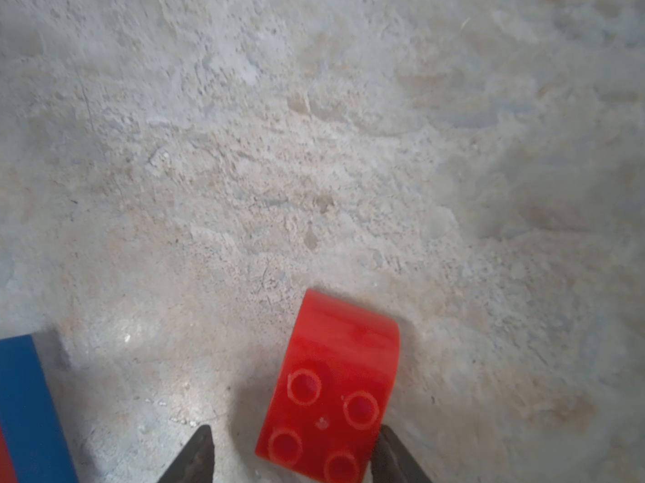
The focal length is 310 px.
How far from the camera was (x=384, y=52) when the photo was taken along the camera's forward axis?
11.7cm

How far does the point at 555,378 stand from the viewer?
107 millimetres

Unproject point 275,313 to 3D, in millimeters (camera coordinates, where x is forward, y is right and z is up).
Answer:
(106, -17, -24)

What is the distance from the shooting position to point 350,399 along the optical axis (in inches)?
3.27

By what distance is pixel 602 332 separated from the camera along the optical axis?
0.110 m

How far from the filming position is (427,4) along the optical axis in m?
0.120

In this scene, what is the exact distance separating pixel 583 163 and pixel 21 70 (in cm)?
20.9

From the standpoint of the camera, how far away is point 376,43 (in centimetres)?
11.8

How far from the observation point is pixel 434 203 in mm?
112

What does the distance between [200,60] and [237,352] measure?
0.333ft

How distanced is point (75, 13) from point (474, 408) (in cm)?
20.0

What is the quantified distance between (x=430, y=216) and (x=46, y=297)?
0.471 feet

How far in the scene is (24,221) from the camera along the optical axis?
10.6 centimetres

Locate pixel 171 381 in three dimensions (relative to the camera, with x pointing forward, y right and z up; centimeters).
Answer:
(10.2, -5.5, -4.7)

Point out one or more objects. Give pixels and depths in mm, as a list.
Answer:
- blue brick (11,392): 88 mm
- loose red brick (330,392): 85 mm
